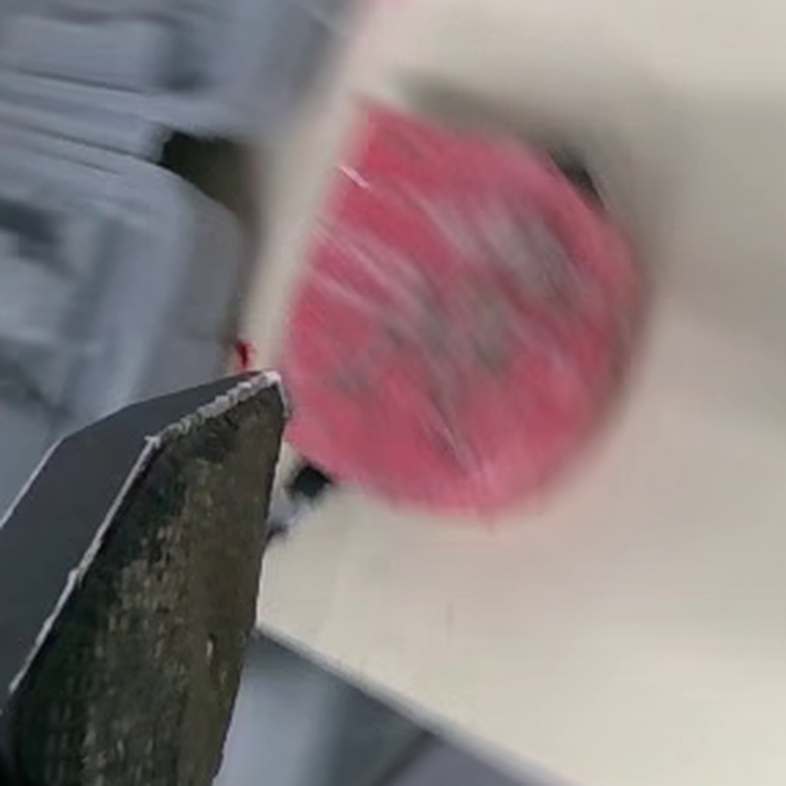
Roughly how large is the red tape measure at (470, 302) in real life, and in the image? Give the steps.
Actual span: about 6.1 cm
Opposite edges: (401, 503), (525, 145)
Apparent span = sqrt((525 - 401)^2 + (503 - 145)^2) = 379 px
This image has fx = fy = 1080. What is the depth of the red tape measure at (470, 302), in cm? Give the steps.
Distance = focal length * actual span / apparent span = 1080 * 6.1 / 379 = 17.4 cm
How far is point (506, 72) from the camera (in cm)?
19.6
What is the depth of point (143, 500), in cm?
6.8
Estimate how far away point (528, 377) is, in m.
0.165
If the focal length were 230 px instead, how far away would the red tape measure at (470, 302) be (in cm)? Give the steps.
Distance = focal length * actual span / apparent span = 230 * 6.1 / 379 = 3.7 cm
